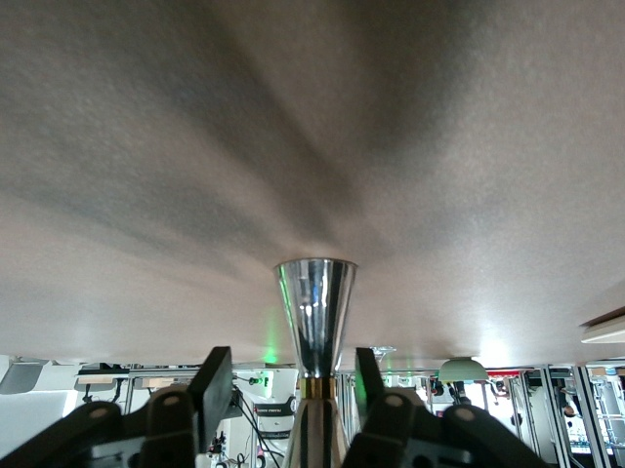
> camera to the shiny metal jigger at x=314, y=312 distance pls
In inches, please.
In camera coordinates, the shiny metal jigger at x=314, y=312 has a depth of 6.5 inches.
> From the camera, how far is the surface at x=127, y=246 in inches?
As far as I can tell, the surface at x=127, y=246 is 5.6 inches from the camera.
> Report the depth value at the surface at x=601, y=197. In inches, please.
The camera sees the surface at x=601, y=197 at a depth of 4.3 inches.
> What's the difference between how far the surface at x=305, y=439 is and how far the surface at x=427, y=154 is from the camera in inches?
Subtracting the depth of the surface at x=427, y=154 from that of the surface at x=305, y=439 gives 2.7 inches.
> Camera-to-surface at x=114, y=431 range in inches?
The depth of the surface at x=114, y=431 is 4.1 inches.
> How much distance separates the camera from the surface at x=326, y=416 in inches?
From the lens, the surface at x=326, y=416 is about 6.3 inches away.
> please estimate depth for the surface at x=335, y=293
In inches, please.
The surface at x=335, y=293 sits 6.6 inches from the camera.
